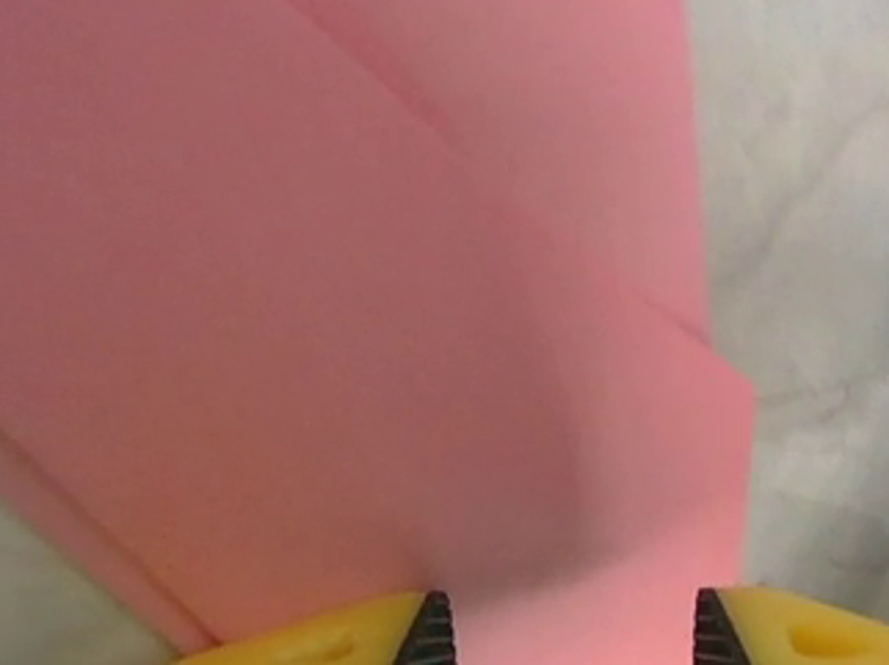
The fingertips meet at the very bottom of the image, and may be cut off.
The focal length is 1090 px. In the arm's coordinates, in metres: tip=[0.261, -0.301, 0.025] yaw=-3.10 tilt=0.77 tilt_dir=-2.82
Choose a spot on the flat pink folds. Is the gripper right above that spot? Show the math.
Flat pink folds: at (247, 202)
Where the gripper would land: (504, 601)
Error right in the image ≈ -0.021 m
Error up in the image ≈ 0.041 m
Image right, in the arm's axes = (cos(yaw), sin(yaw)) = (cos(-3.10), sin(-3.10)) = (-0.999, -0.042)
Image up, in the arm's axes = (-sin(yaw), cos(yaw)) = (0.042, -0.999)
Move = error right · image right + error up · image up = -0.021 · (-0.999, -0.042) + 0.041 · (0.042, -0.999) = (0.023, -0.040) m
Target = tip + move = (0.261, -0.301) + (0.023, -0.040) = (0.284, -0.341) m
Length of the move = √(0.023² + (-0.040)²) = 0.046 m
Lined up (within 0.02 m)? 0.046 ≥ 0.02, so no
